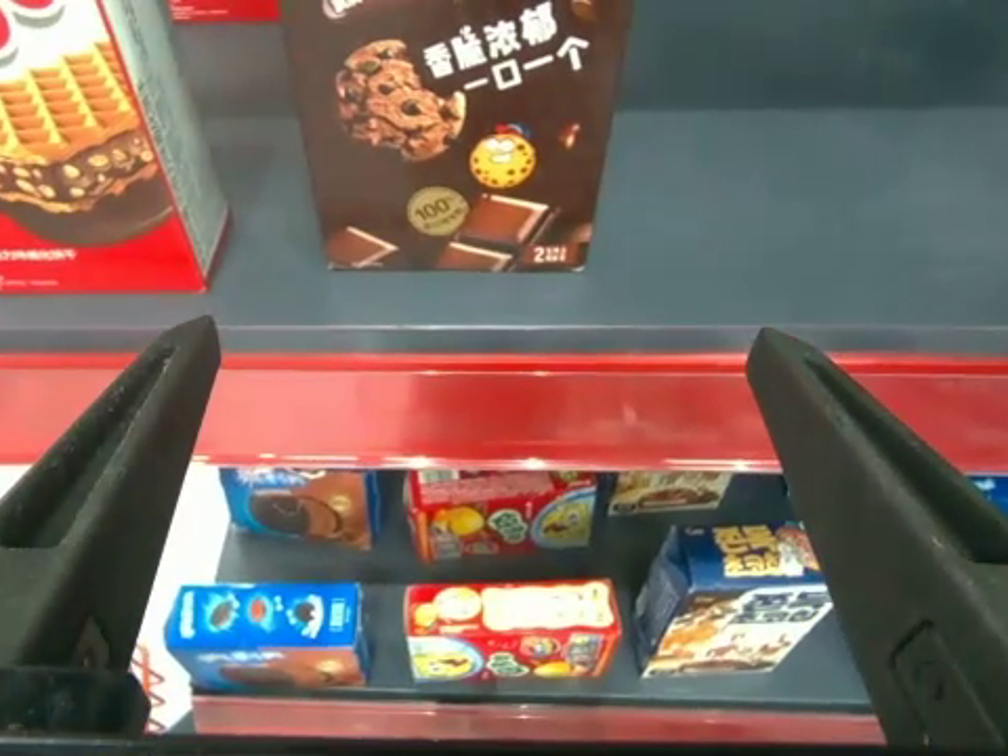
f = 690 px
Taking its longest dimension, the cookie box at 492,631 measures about 6 inches.
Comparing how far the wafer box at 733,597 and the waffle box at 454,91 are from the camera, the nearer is the waffle box.
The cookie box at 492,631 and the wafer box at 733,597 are 6 inches apart.
